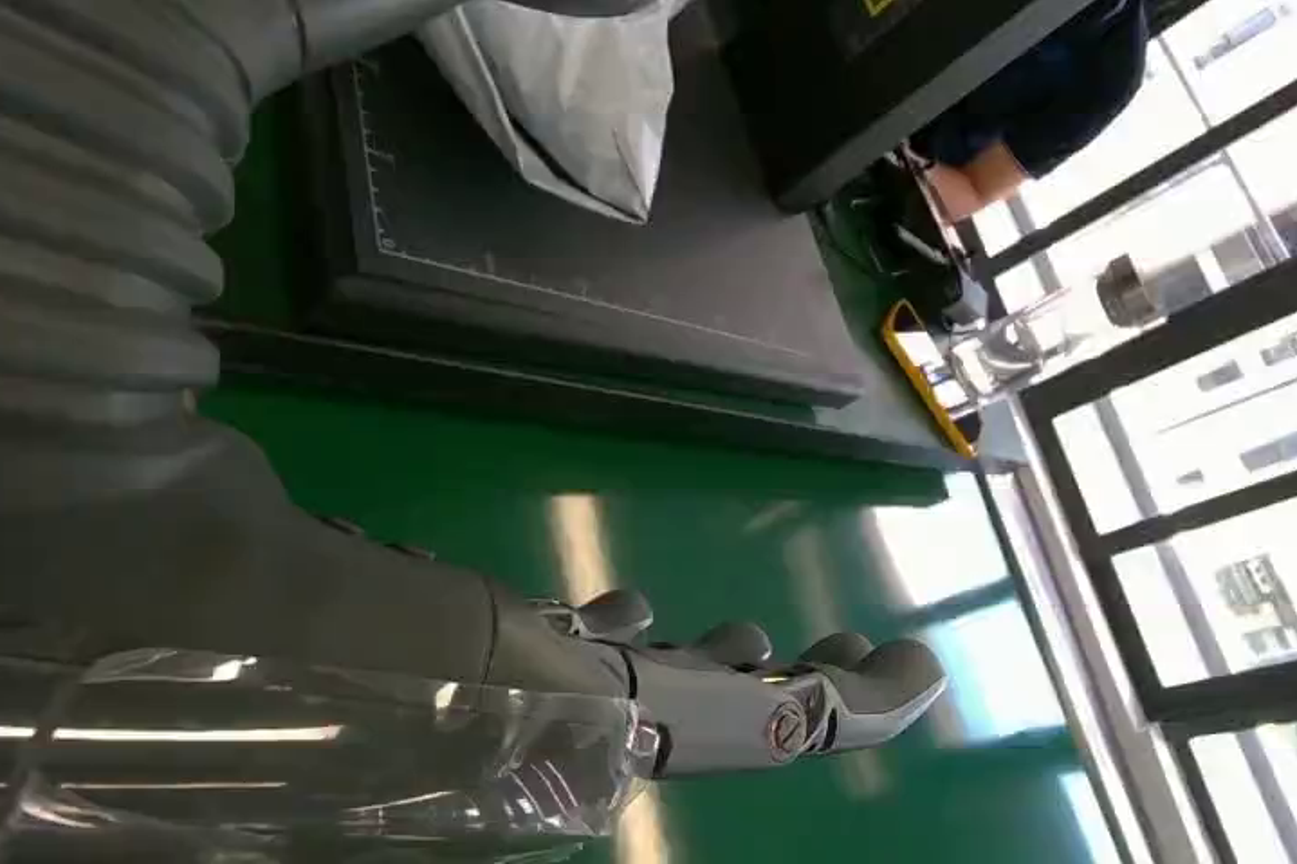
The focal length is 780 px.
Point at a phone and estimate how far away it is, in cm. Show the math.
Position in the image: (944, 390)
Opposite edges: (890, 310), (976, 440)
Apparent size = √((976 − 890)² + (440 − 310)²) = 156 px
Physical size ≈ 16.4 cm
Depth = focal length × physical size / apparent size = 780 × 16.4 / 156 = 82.0 cm
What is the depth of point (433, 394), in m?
0.378
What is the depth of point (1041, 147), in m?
1.287
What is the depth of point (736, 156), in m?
0.582
